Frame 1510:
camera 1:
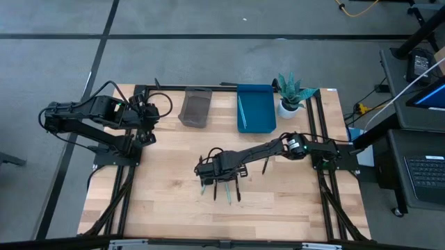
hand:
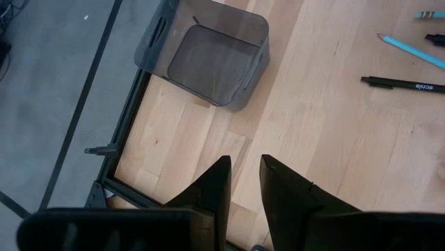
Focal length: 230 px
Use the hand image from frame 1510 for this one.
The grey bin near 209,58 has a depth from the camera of 41.0 cm.
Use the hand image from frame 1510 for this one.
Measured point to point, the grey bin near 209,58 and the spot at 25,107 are 220.2 cm apart.
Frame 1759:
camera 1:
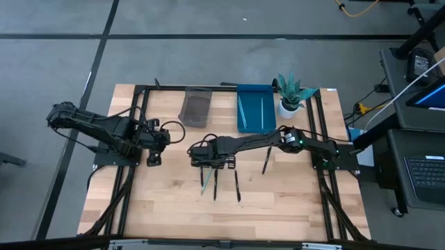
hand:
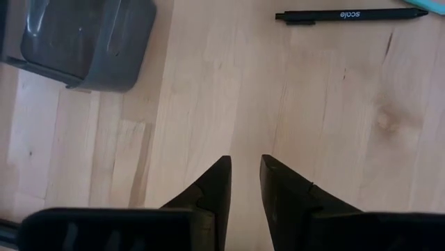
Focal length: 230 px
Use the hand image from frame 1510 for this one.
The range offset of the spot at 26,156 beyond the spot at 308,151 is 145.3 cm.
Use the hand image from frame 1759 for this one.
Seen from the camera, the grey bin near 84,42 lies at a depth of 28.2 cm.
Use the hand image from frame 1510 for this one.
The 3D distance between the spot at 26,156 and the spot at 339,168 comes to 229.4 cm.
